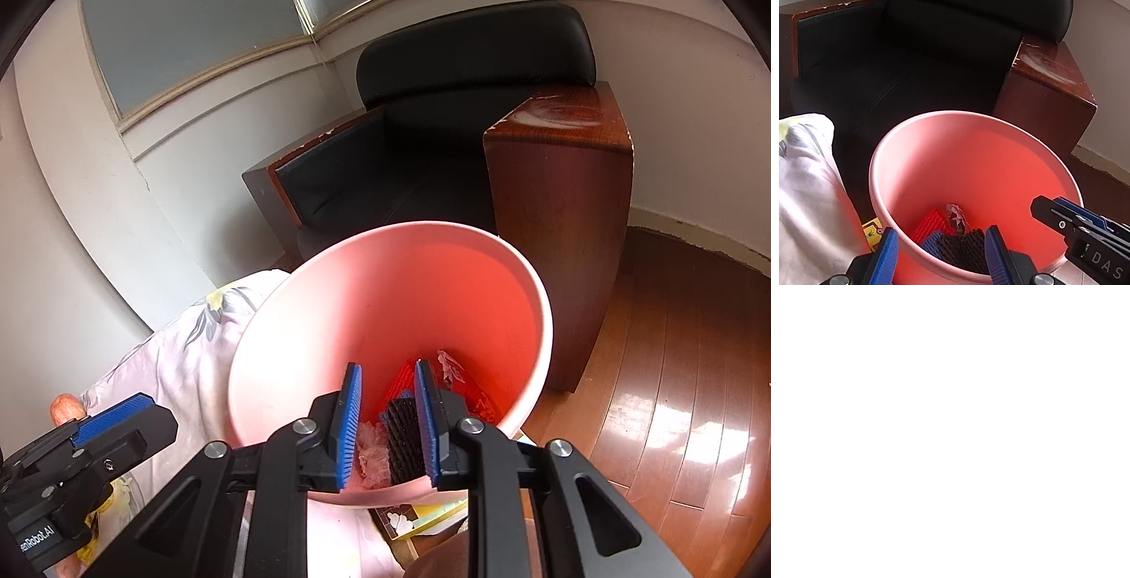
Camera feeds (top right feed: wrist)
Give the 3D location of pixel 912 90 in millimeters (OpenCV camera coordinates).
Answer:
(-111, -141, 676)

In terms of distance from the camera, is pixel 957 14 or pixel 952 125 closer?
pixel 952 125

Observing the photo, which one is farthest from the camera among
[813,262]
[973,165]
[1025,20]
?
[1025,20]

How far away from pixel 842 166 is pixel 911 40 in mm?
544

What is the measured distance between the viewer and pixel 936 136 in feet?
1.064

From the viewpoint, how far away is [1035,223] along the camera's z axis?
316 millimetres

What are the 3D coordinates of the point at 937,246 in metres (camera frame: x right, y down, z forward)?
(-0.022, 0.134, 0.313)

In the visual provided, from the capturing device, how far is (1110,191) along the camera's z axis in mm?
1155

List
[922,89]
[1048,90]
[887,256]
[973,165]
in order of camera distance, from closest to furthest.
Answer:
[887,256], [973,165], [1048,90], [922,89]

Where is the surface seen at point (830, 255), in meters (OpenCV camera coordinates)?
(-0.097, 0.087, 0.170)

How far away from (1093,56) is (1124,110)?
311mm

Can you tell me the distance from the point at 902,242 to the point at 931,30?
86.2cm

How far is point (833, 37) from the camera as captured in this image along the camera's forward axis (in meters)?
0.698

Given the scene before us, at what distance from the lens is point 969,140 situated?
34.5 cm

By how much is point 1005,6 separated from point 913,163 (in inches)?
30.40

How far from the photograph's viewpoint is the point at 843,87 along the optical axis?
615 mm

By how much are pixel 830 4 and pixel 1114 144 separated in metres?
1.379

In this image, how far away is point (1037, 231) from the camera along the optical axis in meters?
0.304

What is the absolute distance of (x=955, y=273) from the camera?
161mm

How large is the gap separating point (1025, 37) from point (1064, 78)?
32.5 cm

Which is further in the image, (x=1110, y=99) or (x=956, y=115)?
(x=1110, y=99)

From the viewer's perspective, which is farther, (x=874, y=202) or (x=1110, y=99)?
(x=1110, y=99)

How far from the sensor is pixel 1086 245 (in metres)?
0.118
